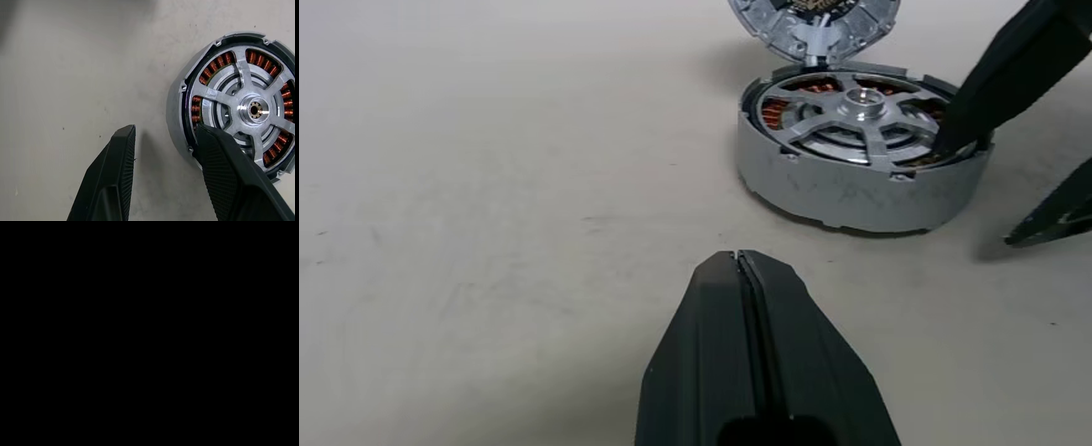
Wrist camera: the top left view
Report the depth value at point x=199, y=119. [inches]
4.2 inches
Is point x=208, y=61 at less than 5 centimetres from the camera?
no
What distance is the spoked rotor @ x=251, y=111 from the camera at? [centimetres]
10.6 centimetres
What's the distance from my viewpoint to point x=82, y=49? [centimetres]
11.3 centimetres
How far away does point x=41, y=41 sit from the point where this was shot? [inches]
4.3 inches
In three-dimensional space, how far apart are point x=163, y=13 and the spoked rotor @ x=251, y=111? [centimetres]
8.6 centimetres
